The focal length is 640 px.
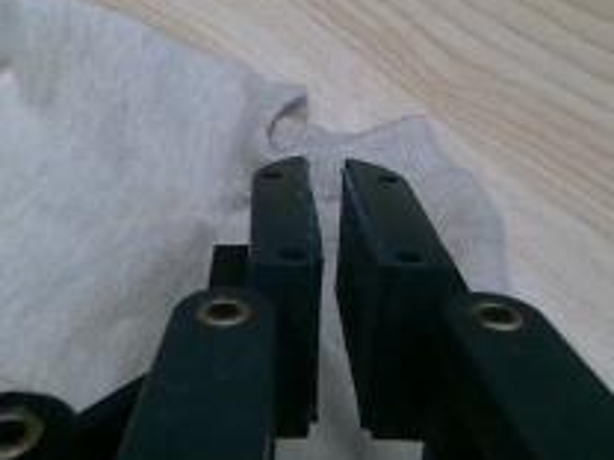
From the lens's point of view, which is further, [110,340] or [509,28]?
[509,28]

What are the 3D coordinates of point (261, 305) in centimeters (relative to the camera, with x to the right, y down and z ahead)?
(-0.5, 0.8, 7.1)

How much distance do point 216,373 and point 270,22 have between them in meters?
0.123

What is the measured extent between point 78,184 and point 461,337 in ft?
0.268

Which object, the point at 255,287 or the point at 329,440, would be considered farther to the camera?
the point at 329,440

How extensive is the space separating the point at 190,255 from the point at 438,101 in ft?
0.268

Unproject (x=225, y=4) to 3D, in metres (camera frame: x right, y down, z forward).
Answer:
(-0.022, -0.060, 0.165)

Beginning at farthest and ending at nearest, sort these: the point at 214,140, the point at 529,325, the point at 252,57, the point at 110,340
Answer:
1. the point at 252,57
2. the point at 214,140
3. the point at 110,340
4. the point at 529,325

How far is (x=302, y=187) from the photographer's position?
91mm

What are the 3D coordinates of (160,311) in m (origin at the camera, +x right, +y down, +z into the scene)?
(-0.023, 0.012, 0.098)

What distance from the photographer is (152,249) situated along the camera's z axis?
0.104 metres

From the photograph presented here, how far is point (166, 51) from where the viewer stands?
136 millimetres

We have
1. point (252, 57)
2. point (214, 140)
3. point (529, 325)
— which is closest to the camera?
point (529, 325)

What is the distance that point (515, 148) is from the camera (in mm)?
152

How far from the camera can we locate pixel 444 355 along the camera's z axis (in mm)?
71

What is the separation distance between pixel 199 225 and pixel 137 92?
0.040 metres

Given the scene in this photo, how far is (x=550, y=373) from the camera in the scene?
0.062 m

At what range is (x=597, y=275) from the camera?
139mm

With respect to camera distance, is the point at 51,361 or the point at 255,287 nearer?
the point at 255,287

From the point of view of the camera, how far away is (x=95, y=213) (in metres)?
0.112

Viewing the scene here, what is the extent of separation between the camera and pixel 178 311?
6.9 cm

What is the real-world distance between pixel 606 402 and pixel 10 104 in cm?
12.3
